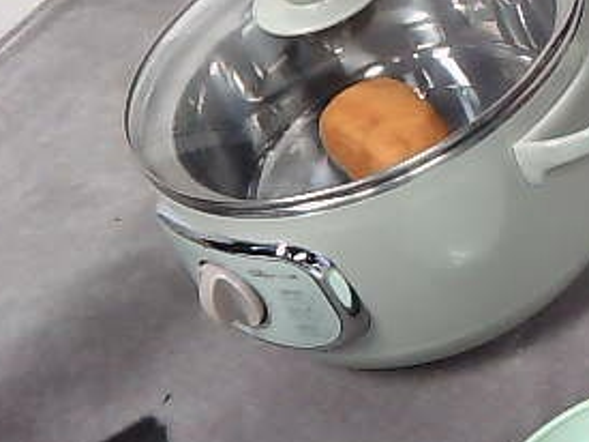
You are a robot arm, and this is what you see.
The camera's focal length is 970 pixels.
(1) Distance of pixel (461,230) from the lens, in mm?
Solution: 413 mm
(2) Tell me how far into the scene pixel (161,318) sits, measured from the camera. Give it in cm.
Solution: 60.9 cm
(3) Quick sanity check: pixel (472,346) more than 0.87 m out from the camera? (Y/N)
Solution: N
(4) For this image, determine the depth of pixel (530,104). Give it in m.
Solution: 0.401 m
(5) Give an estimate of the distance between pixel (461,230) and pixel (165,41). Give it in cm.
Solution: 21.5 cm
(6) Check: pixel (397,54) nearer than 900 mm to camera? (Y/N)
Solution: Y
